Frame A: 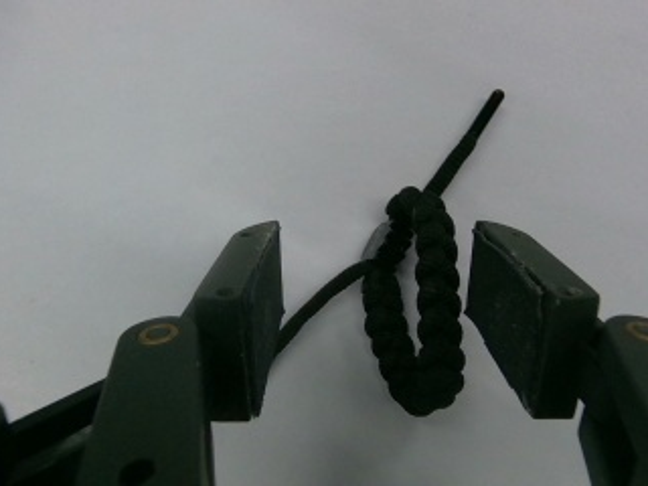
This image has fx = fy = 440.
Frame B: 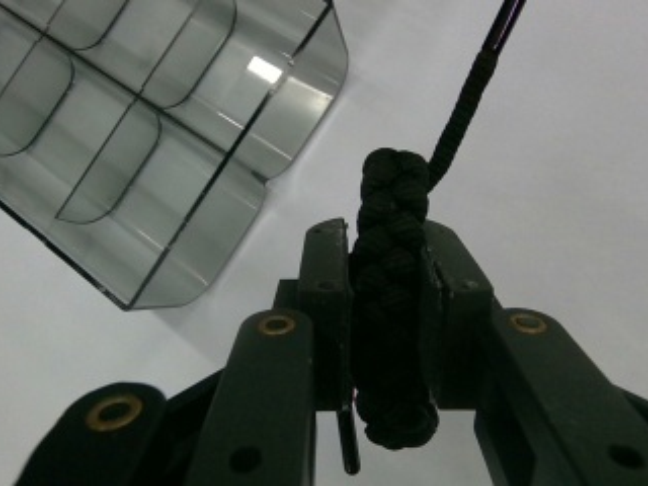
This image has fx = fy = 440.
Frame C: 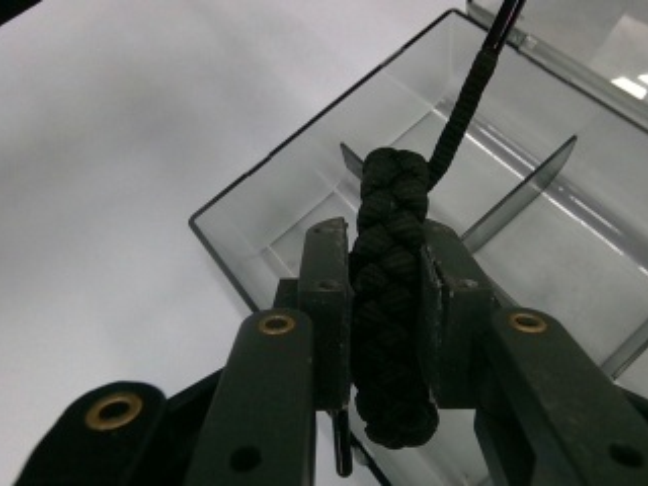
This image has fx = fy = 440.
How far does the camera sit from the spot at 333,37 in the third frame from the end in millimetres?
Close to 148 mm.
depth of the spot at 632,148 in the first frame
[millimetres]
Close to 136 mm.
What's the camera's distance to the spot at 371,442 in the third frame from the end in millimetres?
The depth is 132 mm.
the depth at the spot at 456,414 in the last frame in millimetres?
Looks like 145 mm.
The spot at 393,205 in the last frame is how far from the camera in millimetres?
Approximately 86 mm.
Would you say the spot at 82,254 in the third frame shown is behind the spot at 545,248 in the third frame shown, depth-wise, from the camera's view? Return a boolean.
True
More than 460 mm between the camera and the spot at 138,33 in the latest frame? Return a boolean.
False
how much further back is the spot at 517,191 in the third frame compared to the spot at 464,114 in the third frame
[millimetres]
Close to 59 mm.
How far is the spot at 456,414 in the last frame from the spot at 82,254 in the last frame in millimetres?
They're about 182 mm apart.
